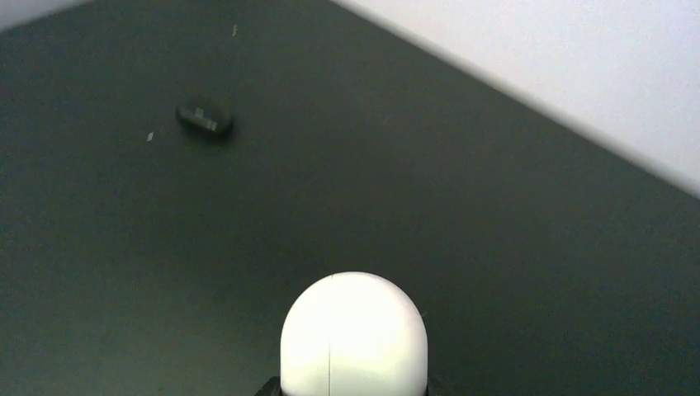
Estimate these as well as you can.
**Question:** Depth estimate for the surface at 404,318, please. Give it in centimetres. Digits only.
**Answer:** 9.0

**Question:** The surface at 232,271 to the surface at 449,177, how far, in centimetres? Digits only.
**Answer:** 25.8

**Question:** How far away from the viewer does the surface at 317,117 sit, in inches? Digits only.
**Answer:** 17.4

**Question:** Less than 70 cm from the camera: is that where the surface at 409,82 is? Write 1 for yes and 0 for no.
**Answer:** 1

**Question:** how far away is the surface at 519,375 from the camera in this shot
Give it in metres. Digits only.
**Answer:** 0.305

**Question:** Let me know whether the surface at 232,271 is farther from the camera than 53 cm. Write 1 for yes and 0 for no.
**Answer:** 0

